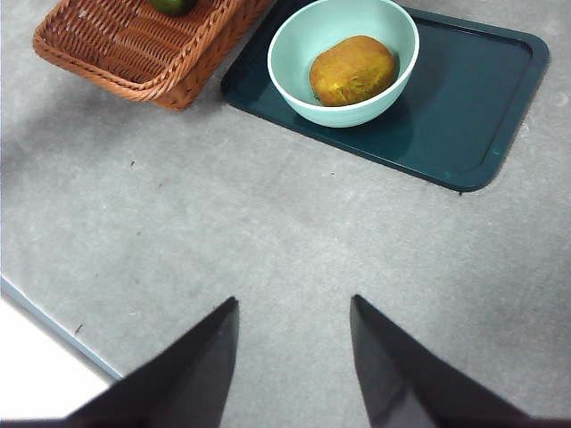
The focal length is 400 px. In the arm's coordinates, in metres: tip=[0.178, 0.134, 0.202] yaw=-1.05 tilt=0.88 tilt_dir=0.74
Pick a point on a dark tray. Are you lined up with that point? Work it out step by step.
Dark tray: at (473, 107)
Going straight down, the gripper lands at: (359, 372)
Offset right in the image ≈ 0.111 m
Offset up in the image ≈ 0.206 m
Image right, in the arm's axes = (cos(yaw), sin(yaw)) = (cos(-1.05), sin(-1.05)) = (0.498, -0.867)
Image up, in the arm's axes = (-sin(yaw), cos(yaw)) = (0.867, 0.498)
Move = offset right × image right + offset up × image up = 0.111 × (0.498, -0.867) + 0.206 × (0.867, 0.498) = (0.234, 0.006) m
Goal = tip + move = (0.178, 0.134) + (0.234, 0.006) = (0.412, 0.140) m
Distance to move = √(0.234² + 0.006²) = 0.234 m
Lined up (within 0.02 m)? 0.234 ≥ 0.02, so no
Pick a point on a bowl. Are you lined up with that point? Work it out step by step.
Bowl: at (290, 61)
Going straight down, the gripper lands at: (359, 372)
Offset right in the image ≈ -0.036 m
Offset up in the image ≈ 0.251 m
Image right, in the arm's axes = (cos(yaw), sin(yaw)) = (cos(-1.05), sin(-1.05)) = (0.498, -0.867)
Image up, in the arm's axes = (-sin(yaw), cos(yaw)) = (0.867, 0.498)
Move = offset right × image right + offset up × image up = -0.036 × (0.498, -0.867) + 0.251 × (0.867, 0.498) = (0.200, 0.156) m
Goal = tip + move = (0.178, 0.134) + (0.200, 0.156) = (0.378, 0.290) m
Distance to move = √(0.200² + 0.156²) = 0.254 m
Lined up (within 0.02 m)? 0.254 ≥ 0.02, so no
